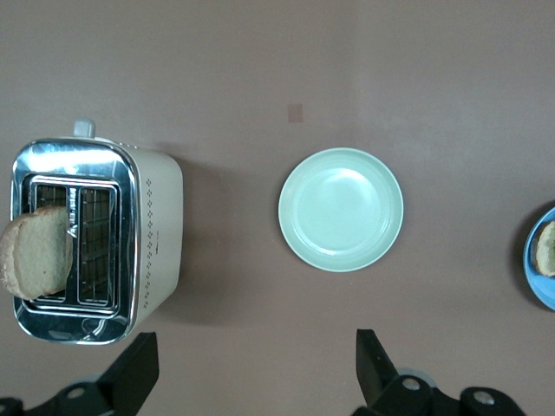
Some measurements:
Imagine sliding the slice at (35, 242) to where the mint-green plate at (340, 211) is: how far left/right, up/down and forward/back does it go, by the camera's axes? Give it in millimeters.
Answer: 371 mm right / 34 mm up / 179 mm forward
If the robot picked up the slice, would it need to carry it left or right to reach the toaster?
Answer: right
